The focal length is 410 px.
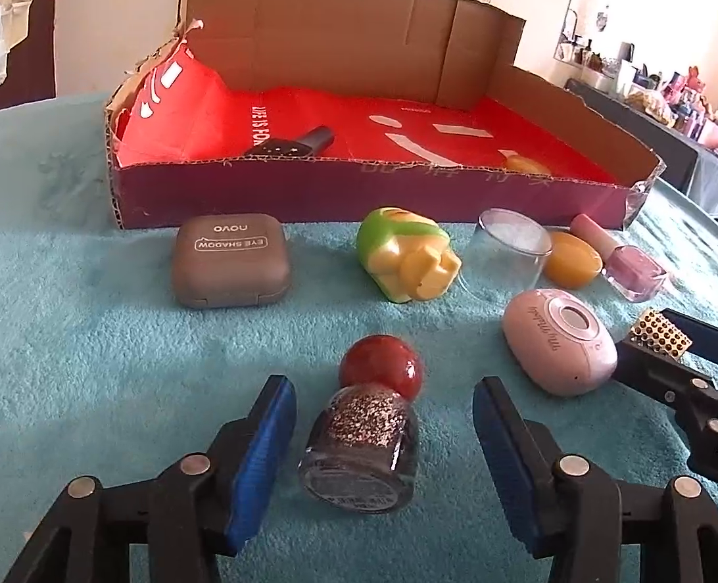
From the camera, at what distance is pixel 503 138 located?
1.266 ft

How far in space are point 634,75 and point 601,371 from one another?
1.64m

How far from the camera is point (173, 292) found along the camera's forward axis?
0.15 meters

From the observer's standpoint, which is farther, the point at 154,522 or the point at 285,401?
the point at 285,401

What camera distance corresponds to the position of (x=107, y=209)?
19.1 centimetres

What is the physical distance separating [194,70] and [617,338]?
38.9cm

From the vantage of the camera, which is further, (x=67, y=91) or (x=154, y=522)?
(x=67, y=91)

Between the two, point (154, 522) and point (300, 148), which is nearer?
point (154, 522)

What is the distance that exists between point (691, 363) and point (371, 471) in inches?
7.93

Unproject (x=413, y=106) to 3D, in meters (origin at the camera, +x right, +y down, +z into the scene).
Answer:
(0.059, -0.204, 0.414)

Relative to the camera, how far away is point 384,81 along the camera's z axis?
0.40 meters

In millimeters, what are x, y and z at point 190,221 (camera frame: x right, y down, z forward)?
(-74, -30, 165)

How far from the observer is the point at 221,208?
0.19 m

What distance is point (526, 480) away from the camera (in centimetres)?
7.1

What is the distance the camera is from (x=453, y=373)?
147mm

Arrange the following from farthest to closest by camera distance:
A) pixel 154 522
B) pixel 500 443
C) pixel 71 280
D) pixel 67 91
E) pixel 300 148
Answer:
1. pixel 67 91
2. pixel 300 148
3. pixel 71 280
4. pixel 500 443
5. pixel 154 522

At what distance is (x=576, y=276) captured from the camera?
0.644ft

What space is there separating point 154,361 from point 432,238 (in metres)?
0.12

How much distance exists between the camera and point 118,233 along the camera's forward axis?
0.582 ft

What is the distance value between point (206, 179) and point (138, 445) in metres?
0.12

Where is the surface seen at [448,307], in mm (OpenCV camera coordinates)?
(39, 7, 176)

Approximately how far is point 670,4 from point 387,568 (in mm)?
2091

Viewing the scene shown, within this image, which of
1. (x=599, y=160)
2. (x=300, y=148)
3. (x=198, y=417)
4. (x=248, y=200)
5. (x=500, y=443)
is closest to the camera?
(x=500, y=443)
